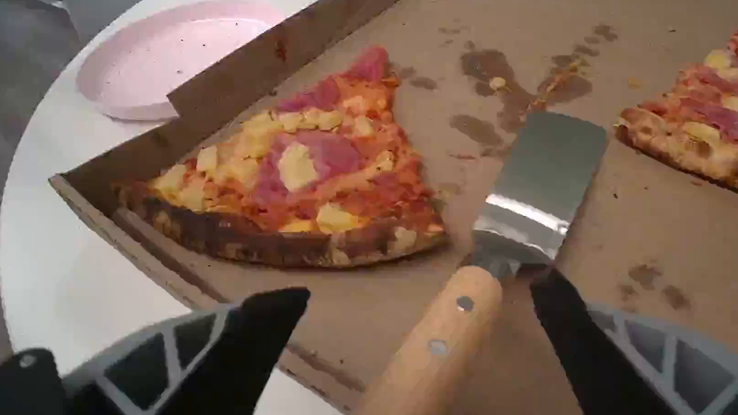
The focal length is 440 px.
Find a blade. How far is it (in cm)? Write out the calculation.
Position in the image: (543, 181)
Opposite edges: (498, 176), (576, 213)
Size in pixels = √((576 - 498)² + (213 - 176)²) = 86 px
Actual size ≈ 4.2 cm
Distance from the camera = focal length × actual size / size in pixels = 440 × 4.2 / 86 = 21.5 cm
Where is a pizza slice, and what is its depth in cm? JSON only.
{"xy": [725, 128], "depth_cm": 26.3}
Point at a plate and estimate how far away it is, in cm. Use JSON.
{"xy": [129, 75], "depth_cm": 37.1}
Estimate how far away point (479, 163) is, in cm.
26.9
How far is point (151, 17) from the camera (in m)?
0.418
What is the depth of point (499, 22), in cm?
40.5
